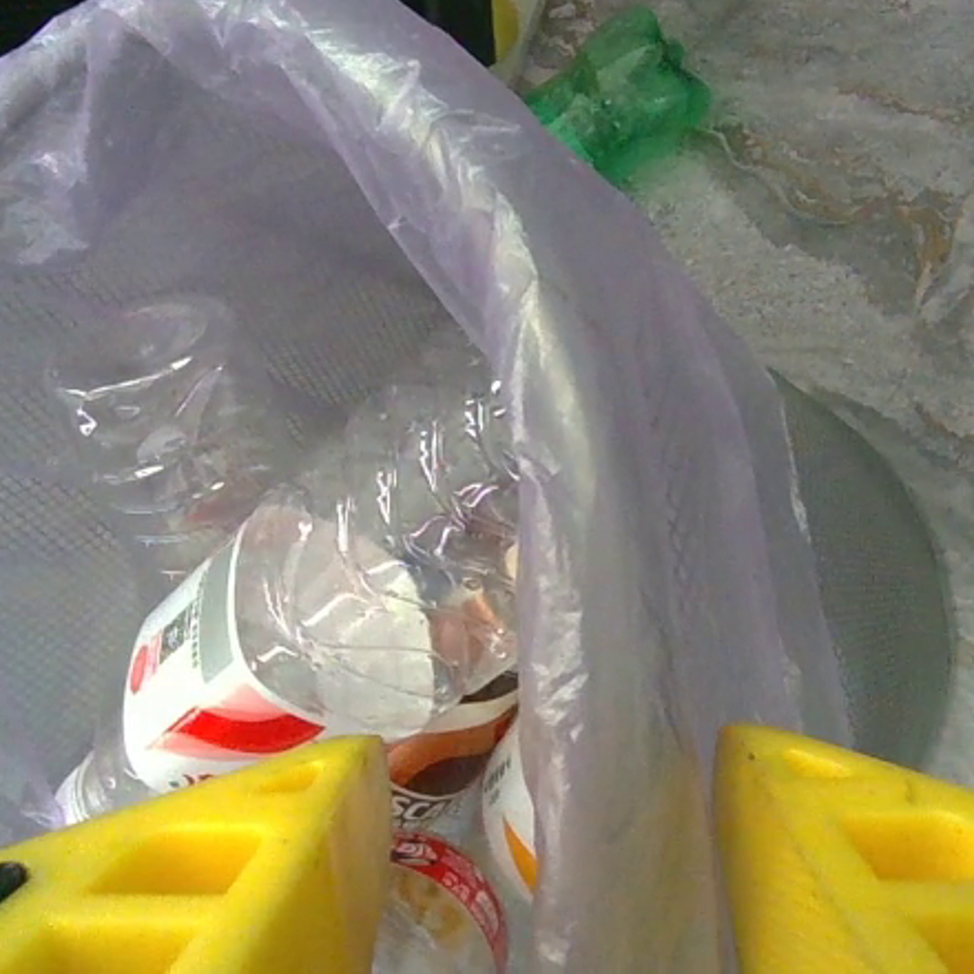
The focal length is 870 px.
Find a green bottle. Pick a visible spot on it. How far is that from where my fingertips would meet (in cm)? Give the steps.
Where the fingertips would meet: pixel (552, 771), depth: about 9.3 cm
Green bottle: pixel (618, 100), depth: about 37.5 cm
Ahead = object depth - fingertip depth = 37.5 - 9.3 = 28.2 cm
Right of the fingertips: about 3.2 cm
Down from the fingertips: about -18.5 cm
Distance = sqrt(ahead^2 + right^2 + down^2) = sqrt(28.2^2 + 3.2^2 + (-18.5)^2) = 33.9 cm
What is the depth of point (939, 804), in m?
0.071
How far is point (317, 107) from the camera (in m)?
0.117
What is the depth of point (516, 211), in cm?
9.1
